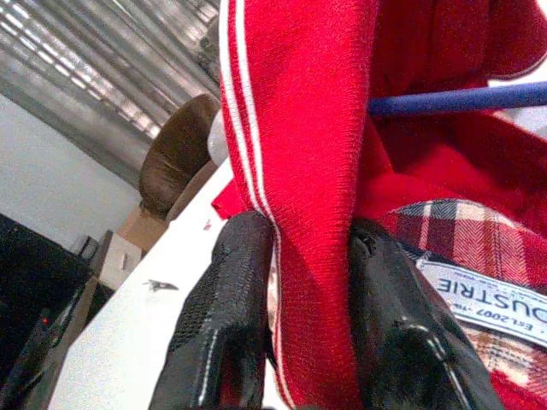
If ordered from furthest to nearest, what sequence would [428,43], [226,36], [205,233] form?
1. [205,233]
2. [428,43]
3. [226,36]

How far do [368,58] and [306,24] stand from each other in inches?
0.78

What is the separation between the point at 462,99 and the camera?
10.5cm

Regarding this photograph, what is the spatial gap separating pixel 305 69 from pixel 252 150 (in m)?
0.027

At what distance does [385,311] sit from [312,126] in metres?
0.050

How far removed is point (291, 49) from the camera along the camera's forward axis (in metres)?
0.096

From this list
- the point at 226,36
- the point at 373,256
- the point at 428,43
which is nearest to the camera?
the point at 373,256

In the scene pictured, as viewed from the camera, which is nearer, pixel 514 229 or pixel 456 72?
pixel 514 229

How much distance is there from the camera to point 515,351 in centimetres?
8.2

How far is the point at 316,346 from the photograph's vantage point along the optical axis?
0.085m

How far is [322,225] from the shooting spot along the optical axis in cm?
8.3

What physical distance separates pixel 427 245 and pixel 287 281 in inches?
1.87

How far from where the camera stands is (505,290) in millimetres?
92

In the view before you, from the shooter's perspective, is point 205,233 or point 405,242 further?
point 205,233

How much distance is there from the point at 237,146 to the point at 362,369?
0.071m

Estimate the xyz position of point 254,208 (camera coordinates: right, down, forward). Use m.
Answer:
(-0.006, 0.000, 0.104)

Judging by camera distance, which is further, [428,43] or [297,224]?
[428,43]

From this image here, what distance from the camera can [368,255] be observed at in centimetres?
7.5

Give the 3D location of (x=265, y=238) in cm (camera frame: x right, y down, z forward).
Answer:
(-0.2, 0.8, 9.0)

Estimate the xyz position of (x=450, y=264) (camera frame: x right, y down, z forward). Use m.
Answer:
(0.051, 0.016, 0.100)

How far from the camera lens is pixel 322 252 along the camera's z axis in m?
0.082

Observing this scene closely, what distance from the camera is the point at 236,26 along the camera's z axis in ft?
0.325

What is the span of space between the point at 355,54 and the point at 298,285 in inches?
2.39
